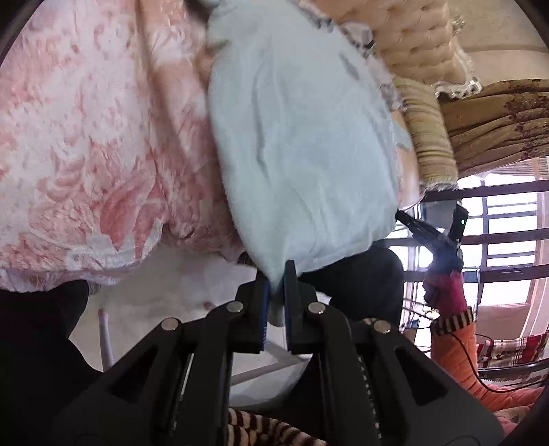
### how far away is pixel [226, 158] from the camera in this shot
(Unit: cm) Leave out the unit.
11.7

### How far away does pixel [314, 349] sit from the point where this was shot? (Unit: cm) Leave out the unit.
6.5

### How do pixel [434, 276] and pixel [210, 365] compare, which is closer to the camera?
pixel [210, 365]

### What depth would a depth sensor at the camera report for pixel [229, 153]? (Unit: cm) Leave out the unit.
11.7

